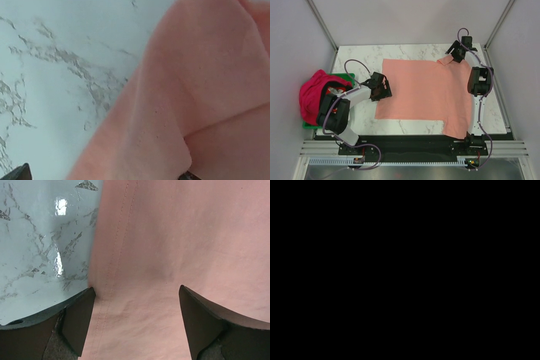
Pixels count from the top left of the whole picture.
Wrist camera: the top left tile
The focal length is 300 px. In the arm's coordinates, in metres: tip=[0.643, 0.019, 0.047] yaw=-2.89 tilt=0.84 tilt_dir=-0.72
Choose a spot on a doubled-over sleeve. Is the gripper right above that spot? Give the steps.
Doubled-over sleeve: at (167, 139)
Spot straight below the gripper: (116, 164)
Offset right in the picture ~ 0.028 m
Offset up in the picture ~ 0.018 m
Picture right, in the arm's axes = (cos(yaw), sin(yaw)) = (cos(-2.89), sin(-2.89)) = (-0.969, -0.249)
Picture up, in the arm's axes = (-sin(yaw), cos(yaw)) = (0.249, -0.969)
Move = offset right * picture right + offset up * picture up = 0.028 * (-0.969, -0.249) + 0.018 * (0.249, -0.969) = (-0.023, -0.024) m
Goal = tip + move = (0.643, 0.019) + (-0.023, -0.024) = (0.620, -0.005) m
Length of the move = sqrt((-0.023)**2 + (-0.024)**2) = 0.033 m
Lined up (within 0.02 m)? 0.033 >= 0.02, so no
